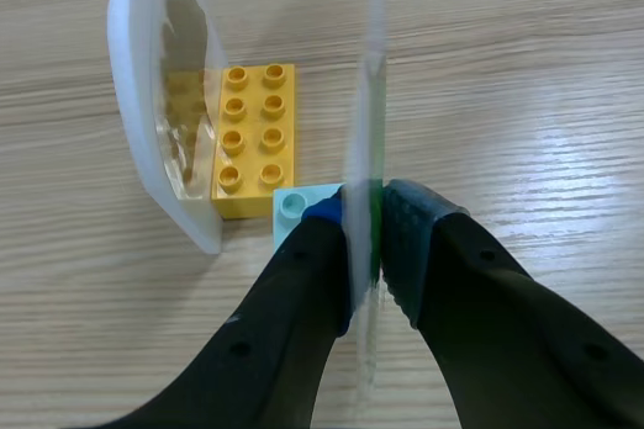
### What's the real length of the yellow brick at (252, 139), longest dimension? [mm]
67 mm

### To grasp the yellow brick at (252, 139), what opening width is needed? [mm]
30 mm

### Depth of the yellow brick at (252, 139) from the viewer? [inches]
7.6 in

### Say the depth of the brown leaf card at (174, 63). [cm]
14.8 cm

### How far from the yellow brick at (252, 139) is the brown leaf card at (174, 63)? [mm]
52 mm

